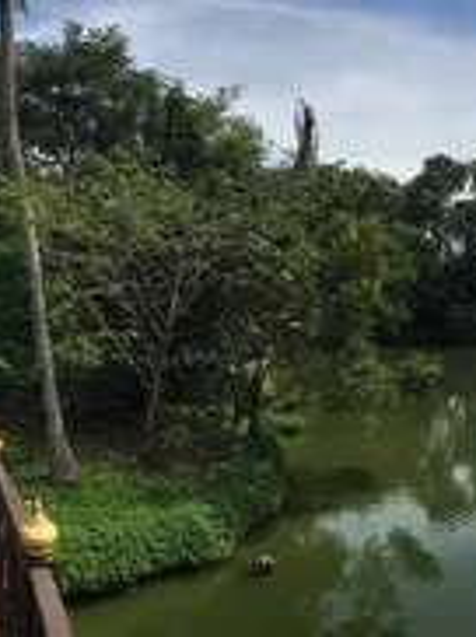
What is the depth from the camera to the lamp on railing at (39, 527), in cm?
555.7
